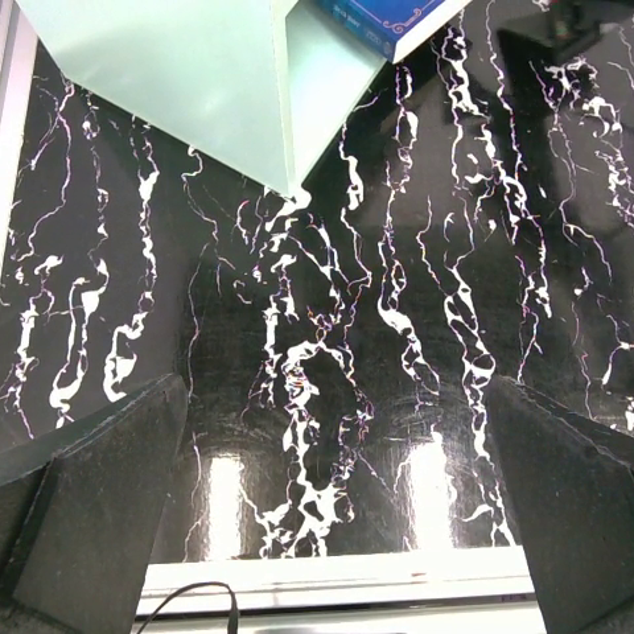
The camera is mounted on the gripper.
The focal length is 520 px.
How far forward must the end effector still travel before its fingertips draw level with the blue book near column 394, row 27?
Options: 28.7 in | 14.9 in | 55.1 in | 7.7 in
14.9 in

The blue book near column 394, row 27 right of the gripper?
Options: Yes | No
Yes

